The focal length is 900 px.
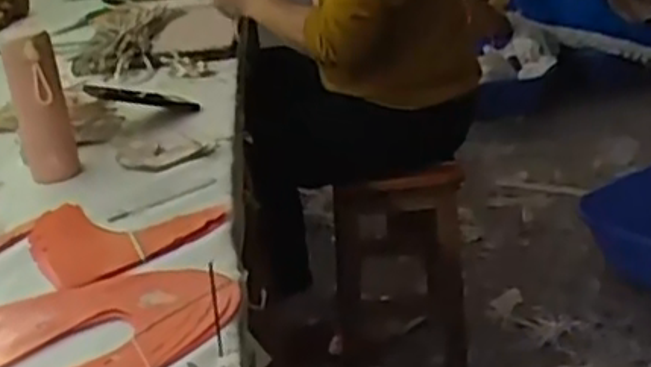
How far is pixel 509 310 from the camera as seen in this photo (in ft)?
6.800

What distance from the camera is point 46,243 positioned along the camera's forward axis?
40.14 inches

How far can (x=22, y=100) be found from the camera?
1.170 metres

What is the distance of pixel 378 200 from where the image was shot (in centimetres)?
172.6

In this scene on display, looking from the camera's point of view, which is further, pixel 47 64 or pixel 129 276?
pixel 47 64

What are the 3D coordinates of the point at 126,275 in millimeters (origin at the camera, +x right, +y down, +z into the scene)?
(-204, 94, 918)

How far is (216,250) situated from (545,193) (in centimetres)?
191.3

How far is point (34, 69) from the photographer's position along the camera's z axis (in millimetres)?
1155

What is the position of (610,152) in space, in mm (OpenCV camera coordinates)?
(897, -98, 2847)

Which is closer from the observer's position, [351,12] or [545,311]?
[351,12]

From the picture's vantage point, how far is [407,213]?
1767 mm

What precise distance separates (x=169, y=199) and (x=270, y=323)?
2.988 feet

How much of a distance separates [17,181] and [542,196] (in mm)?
1785

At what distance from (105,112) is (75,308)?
1.825 ft

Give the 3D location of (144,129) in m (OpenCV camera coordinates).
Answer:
(-0.278, -0.083, 1.379)

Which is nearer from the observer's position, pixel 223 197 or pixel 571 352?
pixel 223 197

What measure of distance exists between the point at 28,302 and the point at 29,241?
14.2 cm

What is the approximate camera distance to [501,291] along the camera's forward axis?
215.0 centimetres

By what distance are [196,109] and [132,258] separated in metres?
0.516

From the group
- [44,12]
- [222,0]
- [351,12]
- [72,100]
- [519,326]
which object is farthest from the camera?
[44,12]

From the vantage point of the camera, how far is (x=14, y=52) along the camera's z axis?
45.27 inches

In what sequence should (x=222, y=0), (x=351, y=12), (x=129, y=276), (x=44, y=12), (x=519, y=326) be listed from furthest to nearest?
(x=44, y=12), (x=519, y=326), (x=222, y=0), (x=351, y=12), (x=129, y=276)

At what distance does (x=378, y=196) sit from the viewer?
1.714 m
